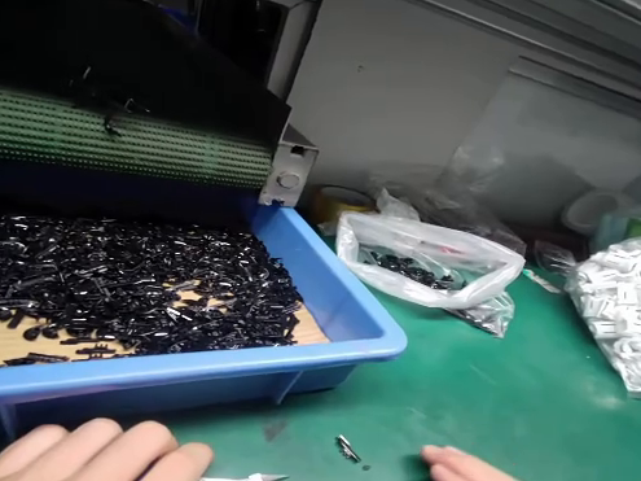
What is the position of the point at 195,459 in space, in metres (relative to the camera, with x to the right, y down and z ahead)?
(-0.055, 0.129, 0.174)

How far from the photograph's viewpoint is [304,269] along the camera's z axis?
36.9cm

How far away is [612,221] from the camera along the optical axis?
0.699m

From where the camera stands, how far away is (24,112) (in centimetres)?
29.9

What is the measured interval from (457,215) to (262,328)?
0.421 meters

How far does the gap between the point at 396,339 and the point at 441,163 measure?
479 millimetres

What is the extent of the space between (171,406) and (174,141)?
0.850 ft

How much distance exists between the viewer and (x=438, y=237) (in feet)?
1.470

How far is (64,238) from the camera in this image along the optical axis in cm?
35.6

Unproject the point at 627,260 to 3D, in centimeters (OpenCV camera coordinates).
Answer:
(37.3, 3.3, 50.6)

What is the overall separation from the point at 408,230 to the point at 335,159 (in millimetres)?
194

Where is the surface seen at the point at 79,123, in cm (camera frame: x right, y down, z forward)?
(-17.4, -11.2, 31.1)

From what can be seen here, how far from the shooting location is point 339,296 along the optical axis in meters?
0.314

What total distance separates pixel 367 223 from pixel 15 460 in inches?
15.39

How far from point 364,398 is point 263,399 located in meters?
0.077

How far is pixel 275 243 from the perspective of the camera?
42.3 cm

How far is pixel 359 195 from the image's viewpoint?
0.622 metres

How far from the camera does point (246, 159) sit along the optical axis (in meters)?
0.374
